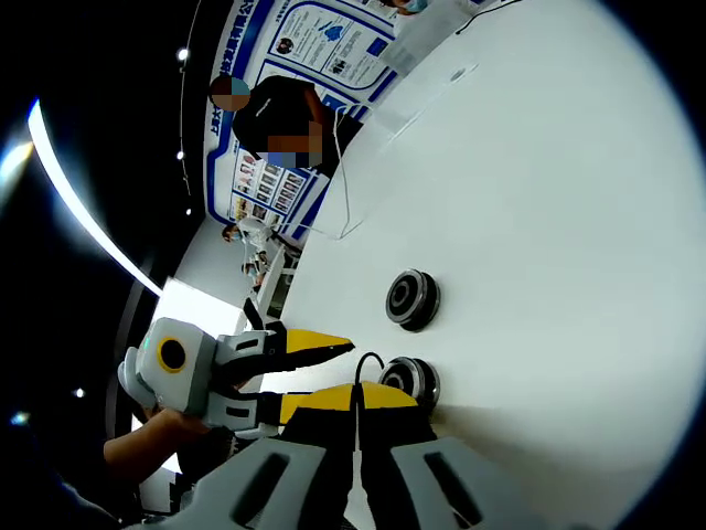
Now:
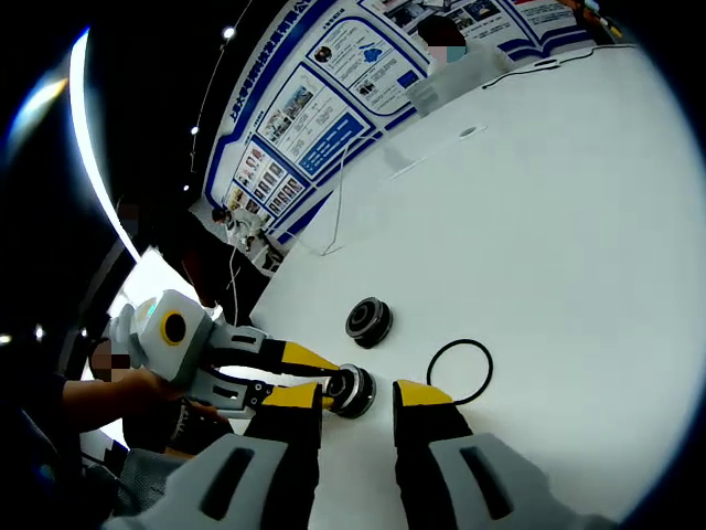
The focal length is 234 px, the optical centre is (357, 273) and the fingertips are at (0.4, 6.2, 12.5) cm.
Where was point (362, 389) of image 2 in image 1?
[424, 386]
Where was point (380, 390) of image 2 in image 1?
[443, 381]
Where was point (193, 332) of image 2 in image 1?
[196, 354]
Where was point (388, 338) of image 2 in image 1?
[441, 314]
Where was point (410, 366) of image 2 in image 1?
[472, 345]
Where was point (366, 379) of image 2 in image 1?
[426, 372]
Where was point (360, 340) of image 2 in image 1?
[407, 324]
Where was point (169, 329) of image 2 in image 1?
[167, 358]
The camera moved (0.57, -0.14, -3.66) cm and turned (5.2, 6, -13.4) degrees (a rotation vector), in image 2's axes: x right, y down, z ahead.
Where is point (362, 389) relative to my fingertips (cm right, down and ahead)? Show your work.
Same point in image 1: (424, 386)
Lens distortion: noticeable, but triangulation still works here
With the camera's turn undone = (424, 386) rotated by (-5.2, -6, 13.4) degrees = (370, 421)
Disparity in y = 421 - 389 = 32 px
Pixels from centre = 421 - 273 = 148 px
Depth = (focal length * move down - pixels from centre * move ahead) / disparity = (234 * (-0.14) - 148 * (-3.66)) / 32 = (-32.76 - (-541.68)) / 32 = 508.92 / 32 = 15.9 cm
Right of the camera ~ 0.4 cm
Down from the camera ~ 8.6 cm
From the fingertips = (right, down, depth) - fingertips = (0.4, 8.6, 15.9) - (0.4, 6.2, 12.5) = (0.0, 2.4, 3.4) cm
Between the fingers? no
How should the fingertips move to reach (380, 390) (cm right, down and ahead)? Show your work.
Same point in image 1: (443, 381)
Lens distortion: too large to triangulate
Depth ~ 15.8 cm
Right of the camera ~ 1.7 cm
Down from the camera ~ 8.7 cm
From the fingertips = (right, down, depth) - fingertips = (1.7, 8.7, 15.8) - (0.4, 6.2, 12.5) = (1.3, 2.5, 3.3) cm
Between the fingers? no
